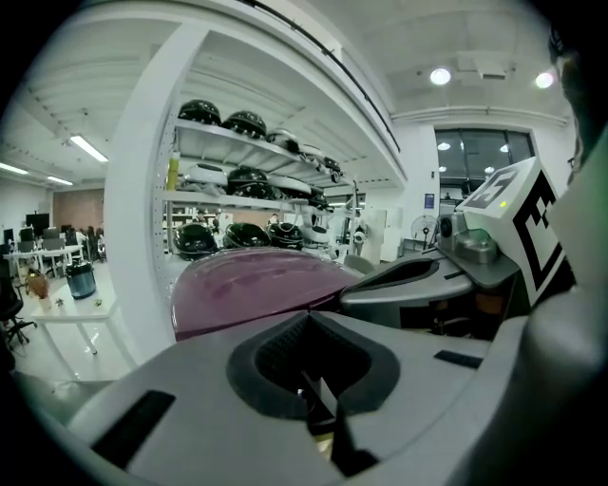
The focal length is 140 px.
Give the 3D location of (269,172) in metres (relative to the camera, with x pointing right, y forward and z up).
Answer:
(-0.413, 1.512, 0.774)

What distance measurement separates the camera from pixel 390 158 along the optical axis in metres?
2.505

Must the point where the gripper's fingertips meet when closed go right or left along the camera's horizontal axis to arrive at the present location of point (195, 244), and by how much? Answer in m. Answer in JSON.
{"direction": "left", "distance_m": 0.710}

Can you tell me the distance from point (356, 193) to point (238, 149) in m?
1.477

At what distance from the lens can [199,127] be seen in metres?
0.572

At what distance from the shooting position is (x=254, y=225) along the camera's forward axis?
3.799 ft

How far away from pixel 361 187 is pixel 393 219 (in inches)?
65.49

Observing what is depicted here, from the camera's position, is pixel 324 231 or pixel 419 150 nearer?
pixel 324 231

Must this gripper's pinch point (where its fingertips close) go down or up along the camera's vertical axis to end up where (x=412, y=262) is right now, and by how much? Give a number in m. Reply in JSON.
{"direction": "up", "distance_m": 0.033}

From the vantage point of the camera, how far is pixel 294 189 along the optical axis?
1.087 m

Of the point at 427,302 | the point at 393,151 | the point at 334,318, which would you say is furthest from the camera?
the point at 393,151

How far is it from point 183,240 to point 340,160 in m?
3.537

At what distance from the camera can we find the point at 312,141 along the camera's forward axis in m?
2.456

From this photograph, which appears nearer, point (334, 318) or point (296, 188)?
point (334, 318)

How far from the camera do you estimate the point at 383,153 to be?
2.163 meters

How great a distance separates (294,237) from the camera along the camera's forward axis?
4.190ft

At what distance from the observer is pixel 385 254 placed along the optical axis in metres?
4.005

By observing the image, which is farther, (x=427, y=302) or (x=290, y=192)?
(x=290, y=192)

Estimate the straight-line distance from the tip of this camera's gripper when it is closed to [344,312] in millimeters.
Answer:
29

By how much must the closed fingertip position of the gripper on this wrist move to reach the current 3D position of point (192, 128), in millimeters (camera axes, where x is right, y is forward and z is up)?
(-637, 438, 676)

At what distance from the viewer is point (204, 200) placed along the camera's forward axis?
2.266ft

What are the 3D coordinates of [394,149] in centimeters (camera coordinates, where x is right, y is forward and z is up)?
(183.2, 238.7, 187.7)

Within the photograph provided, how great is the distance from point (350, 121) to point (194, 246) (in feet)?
6.824

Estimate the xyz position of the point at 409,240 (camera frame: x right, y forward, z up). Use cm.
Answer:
(303.9, 365.6, -1.0)

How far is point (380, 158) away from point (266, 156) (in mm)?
2335

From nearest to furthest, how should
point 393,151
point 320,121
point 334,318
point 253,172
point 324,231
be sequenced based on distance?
1. point 334,318
2. point 253,172
3. point 324,231
4. point 320,121
5. point 393,151

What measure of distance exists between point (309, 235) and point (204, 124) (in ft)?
4.091
